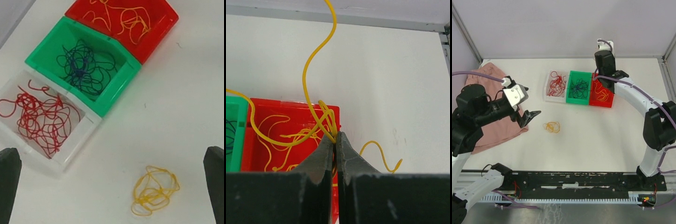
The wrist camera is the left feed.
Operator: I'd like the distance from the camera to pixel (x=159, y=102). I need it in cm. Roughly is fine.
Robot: 57 cm.
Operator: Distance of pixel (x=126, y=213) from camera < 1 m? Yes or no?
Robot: Yes.
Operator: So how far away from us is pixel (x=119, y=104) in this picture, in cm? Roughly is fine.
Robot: 60 cm.
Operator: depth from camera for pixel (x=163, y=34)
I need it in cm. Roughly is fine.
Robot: 60 cm.
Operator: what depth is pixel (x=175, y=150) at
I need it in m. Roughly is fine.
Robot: 0.53 m.
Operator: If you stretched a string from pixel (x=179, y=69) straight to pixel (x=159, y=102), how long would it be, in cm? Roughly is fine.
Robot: 7 cm.
